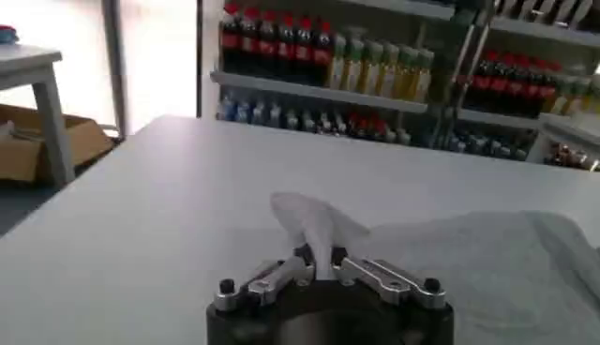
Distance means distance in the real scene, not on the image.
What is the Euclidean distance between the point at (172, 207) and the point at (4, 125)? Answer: Around 2.14 m, point to point.
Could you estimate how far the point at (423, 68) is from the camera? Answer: Roughly 1.25 m from the viewpoint.
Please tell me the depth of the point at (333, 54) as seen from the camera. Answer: Close to 1.21 m.
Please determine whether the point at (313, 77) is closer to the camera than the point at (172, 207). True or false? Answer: False.
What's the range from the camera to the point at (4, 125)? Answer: It's about 1.74 m away.
